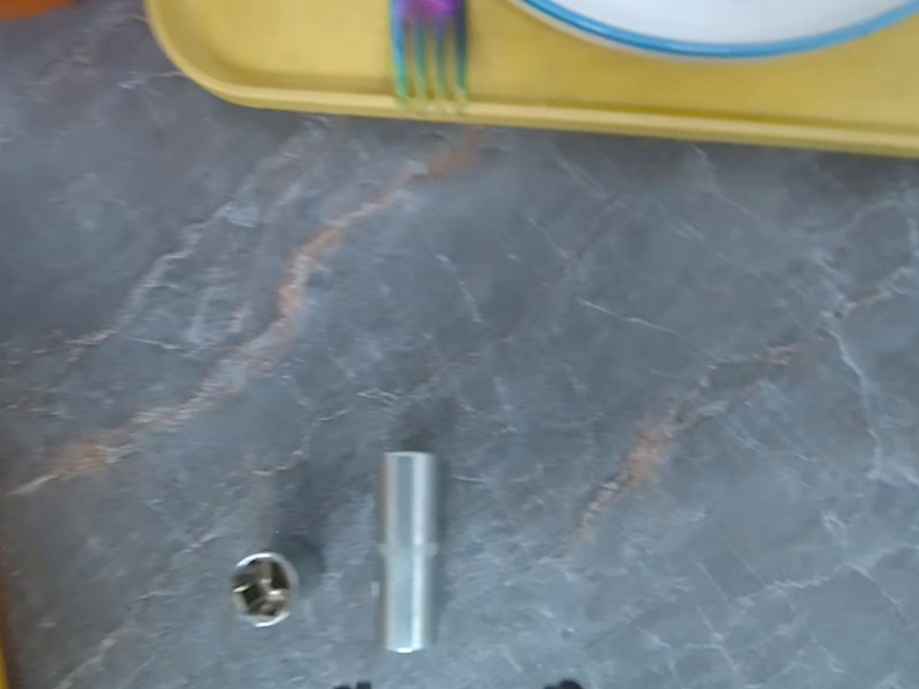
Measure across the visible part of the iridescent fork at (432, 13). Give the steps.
Physical span ≈ 2.3 cm
Edges: (390, 13), (465, 13)
Apparent span = 465 - 390 = 75 px
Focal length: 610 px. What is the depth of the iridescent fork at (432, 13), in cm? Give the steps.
Distance from the camera = focal length · physical span / apparent span = 610 · 2.3 / 75 = 18.7 cm
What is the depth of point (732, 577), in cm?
16.8
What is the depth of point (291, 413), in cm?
17.9
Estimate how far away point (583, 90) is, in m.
0.18
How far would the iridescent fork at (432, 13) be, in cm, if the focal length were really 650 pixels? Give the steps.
Distance from the camera = focal length · physical span / apparent span = 650 · 2.3 / 75 = 19.9 cm
